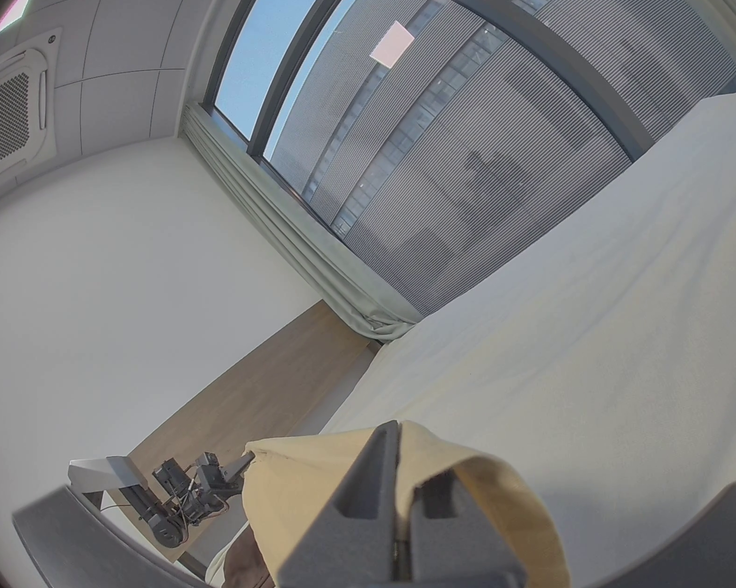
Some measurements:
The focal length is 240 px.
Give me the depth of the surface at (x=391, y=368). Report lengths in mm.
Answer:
947 millimeters
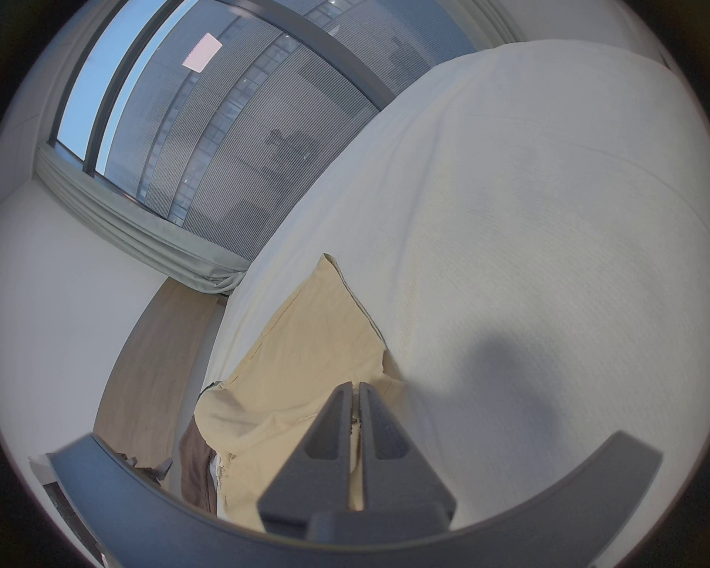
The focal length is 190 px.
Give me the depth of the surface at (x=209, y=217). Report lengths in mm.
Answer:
1032 millimeters
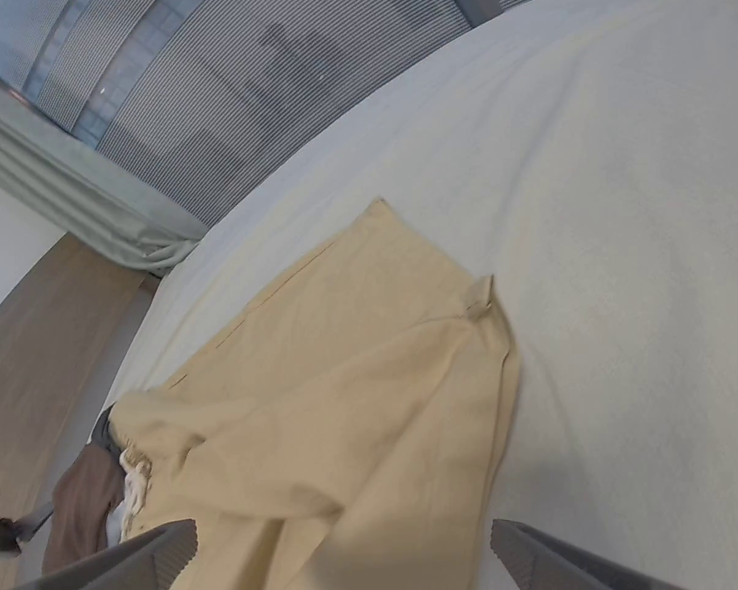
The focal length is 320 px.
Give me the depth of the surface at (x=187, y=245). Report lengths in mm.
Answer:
1172 millimeters
